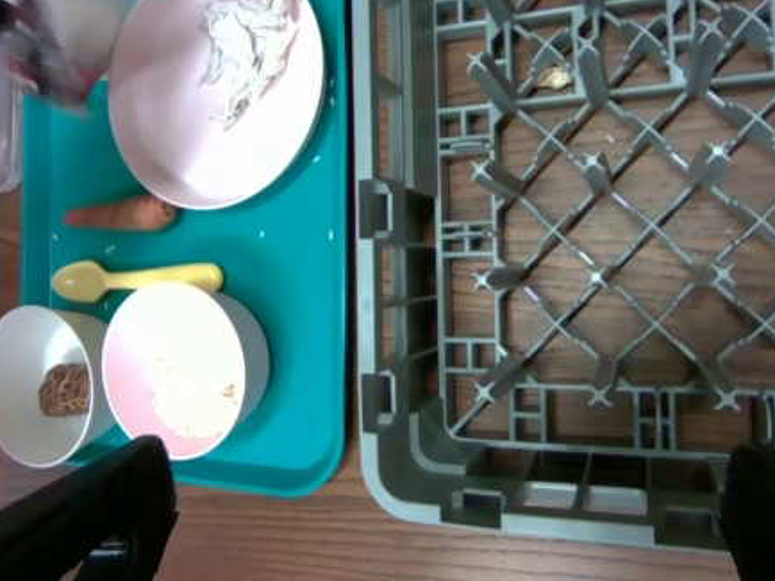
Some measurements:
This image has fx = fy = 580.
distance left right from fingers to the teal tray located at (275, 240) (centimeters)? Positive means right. -12.4
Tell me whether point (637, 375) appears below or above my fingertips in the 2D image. above
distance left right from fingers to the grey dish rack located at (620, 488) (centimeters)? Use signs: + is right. +8.2
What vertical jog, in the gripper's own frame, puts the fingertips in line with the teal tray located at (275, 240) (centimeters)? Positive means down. +9.1
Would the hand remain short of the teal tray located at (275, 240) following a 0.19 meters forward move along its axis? yes
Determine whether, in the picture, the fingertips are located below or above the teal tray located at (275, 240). below
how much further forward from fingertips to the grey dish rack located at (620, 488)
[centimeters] 13.4
